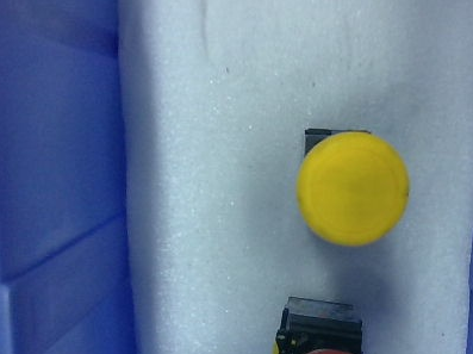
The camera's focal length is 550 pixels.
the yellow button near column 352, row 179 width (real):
3.5 cm.
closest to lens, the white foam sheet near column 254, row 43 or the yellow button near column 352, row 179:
The yellow button.
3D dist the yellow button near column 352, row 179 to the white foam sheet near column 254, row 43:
9.5 cm.
